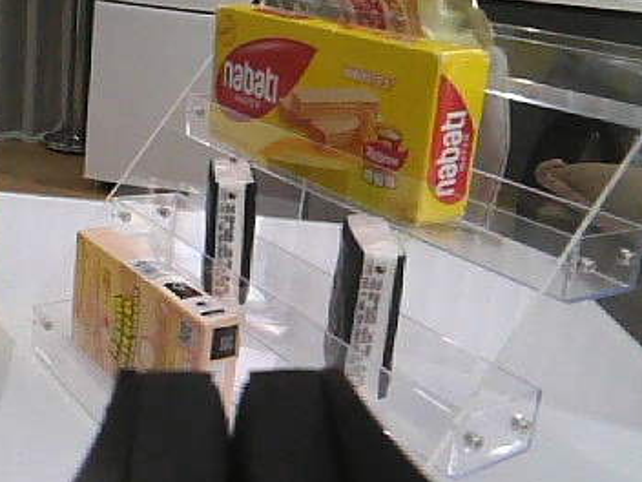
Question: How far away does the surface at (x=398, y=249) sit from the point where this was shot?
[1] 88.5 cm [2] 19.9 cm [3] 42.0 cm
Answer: 3

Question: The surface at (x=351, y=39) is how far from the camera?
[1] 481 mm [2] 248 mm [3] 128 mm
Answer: 1

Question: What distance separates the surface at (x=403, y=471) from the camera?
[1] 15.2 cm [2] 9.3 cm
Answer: 2

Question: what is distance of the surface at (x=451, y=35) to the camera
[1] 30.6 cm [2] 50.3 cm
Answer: 2

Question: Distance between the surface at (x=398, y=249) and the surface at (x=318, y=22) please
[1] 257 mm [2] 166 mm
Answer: 2

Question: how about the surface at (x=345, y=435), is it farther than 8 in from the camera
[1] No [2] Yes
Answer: 1

